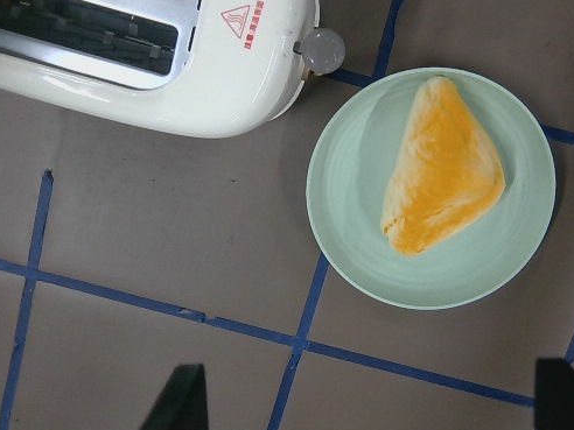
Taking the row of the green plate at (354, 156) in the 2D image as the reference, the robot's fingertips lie below it.
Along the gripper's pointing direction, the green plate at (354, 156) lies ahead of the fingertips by 29 centimeters.
